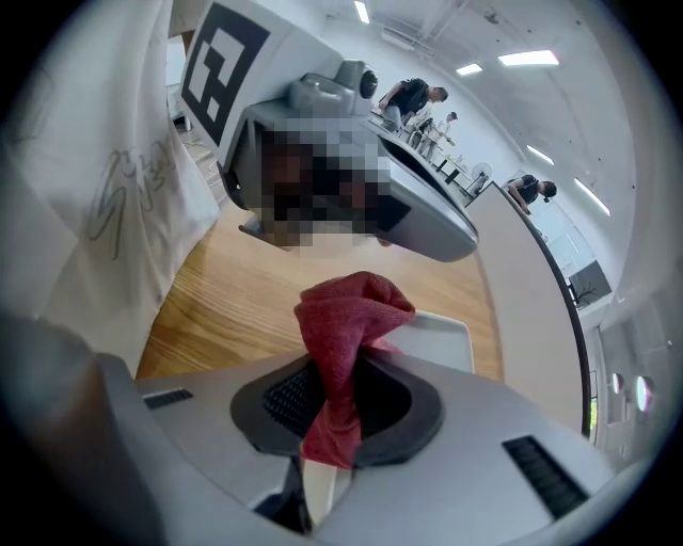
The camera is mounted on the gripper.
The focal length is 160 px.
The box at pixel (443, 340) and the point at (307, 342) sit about 19.6 cm from each other.
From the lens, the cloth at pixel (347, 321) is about 6.8 cm away.
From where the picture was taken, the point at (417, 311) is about 17.5 cm away.
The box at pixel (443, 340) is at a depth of 18.1 cm.
